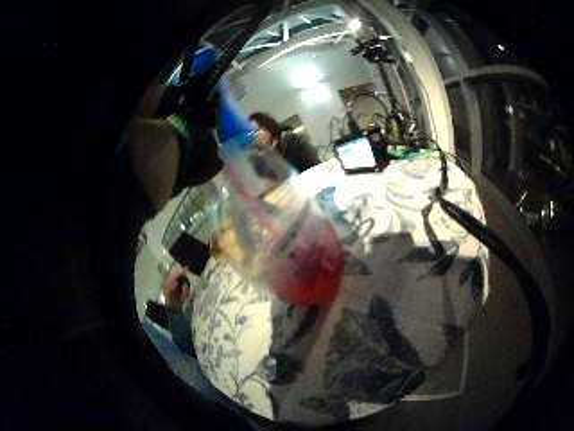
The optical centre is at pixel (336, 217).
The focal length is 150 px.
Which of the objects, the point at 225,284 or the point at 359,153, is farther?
the point at 359,153

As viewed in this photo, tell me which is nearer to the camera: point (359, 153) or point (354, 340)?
point (354, 340)

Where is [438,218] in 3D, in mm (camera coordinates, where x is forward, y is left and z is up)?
(144, -118, -1)

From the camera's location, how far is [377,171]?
0.321 meters

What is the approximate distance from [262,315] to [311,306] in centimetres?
7.3

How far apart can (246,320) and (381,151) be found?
412 millimetres

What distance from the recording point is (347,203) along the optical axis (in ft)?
0.853

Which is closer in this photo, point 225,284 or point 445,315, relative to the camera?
point 445,315

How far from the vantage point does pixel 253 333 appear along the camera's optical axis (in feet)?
0.397

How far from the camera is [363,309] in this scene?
0.109m

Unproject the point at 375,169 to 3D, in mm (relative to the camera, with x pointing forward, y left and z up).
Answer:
(321, -90, 110)

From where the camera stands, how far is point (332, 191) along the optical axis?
33.2cm

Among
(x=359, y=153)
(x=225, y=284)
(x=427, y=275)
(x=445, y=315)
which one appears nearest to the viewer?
(x=445, y=315)

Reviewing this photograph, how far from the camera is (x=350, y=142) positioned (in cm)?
31.6

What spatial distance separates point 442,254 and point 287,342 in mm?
171

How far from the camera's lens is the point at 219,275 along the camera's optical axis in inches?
9.12

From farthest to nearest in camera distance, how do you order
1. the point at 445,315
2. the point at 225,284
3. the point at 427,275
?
the point at 225,284 → the point at 427,275 → the point at 445,315

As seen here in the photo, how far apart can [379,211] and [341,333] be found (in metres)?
0.161

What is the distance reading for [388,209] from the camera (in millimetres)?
200

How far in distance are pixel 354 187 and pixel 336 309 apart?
0.236 metres

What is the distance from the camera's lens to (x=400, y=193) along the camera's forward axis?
0.217m

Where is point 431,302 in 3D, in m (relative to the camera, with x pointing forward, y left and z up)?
(0.086, -0.073, -0.066)

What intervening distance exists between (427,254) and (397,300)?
0.173ft
